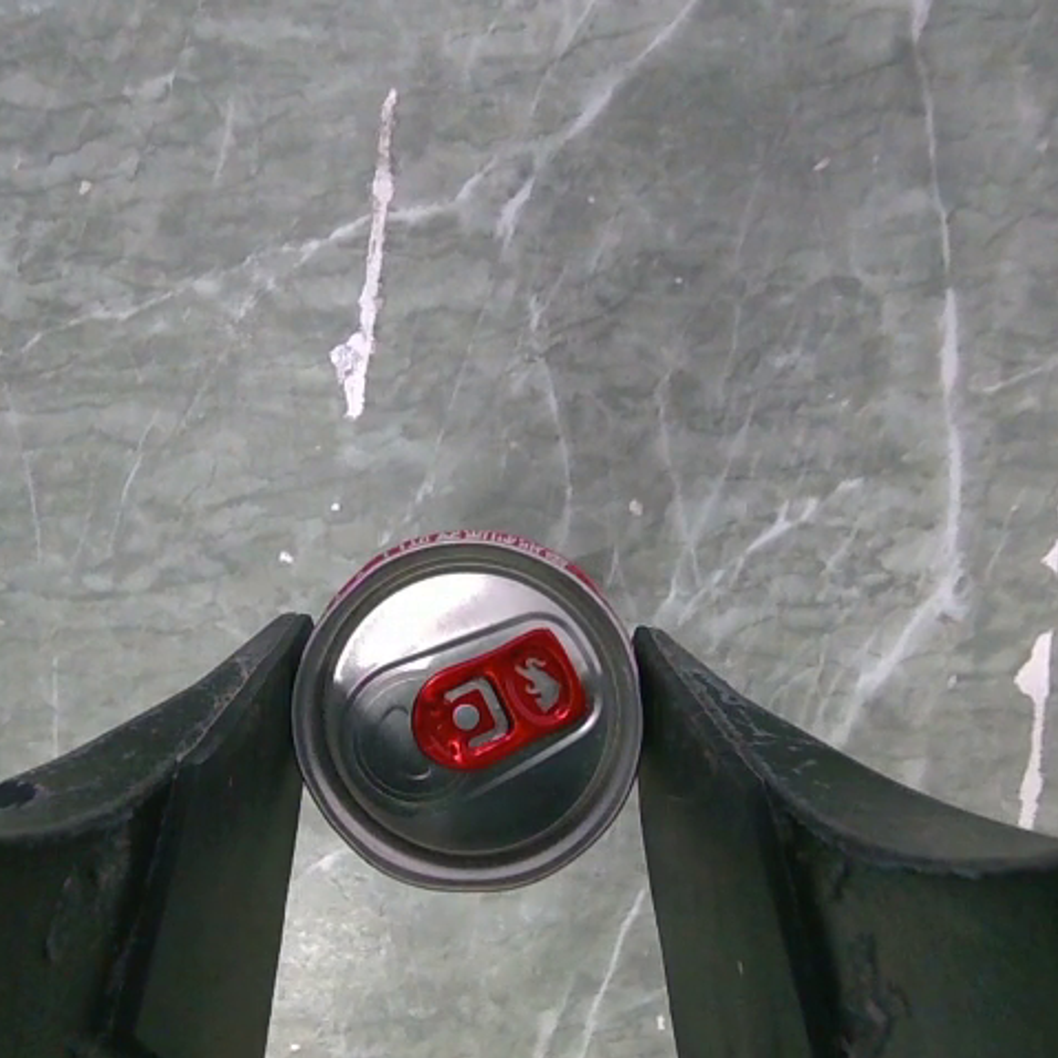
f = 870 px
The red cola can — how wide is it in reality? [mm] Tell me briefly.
Around 50 mm across.
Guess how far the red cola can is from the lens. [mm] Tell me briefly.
About 123 mm.
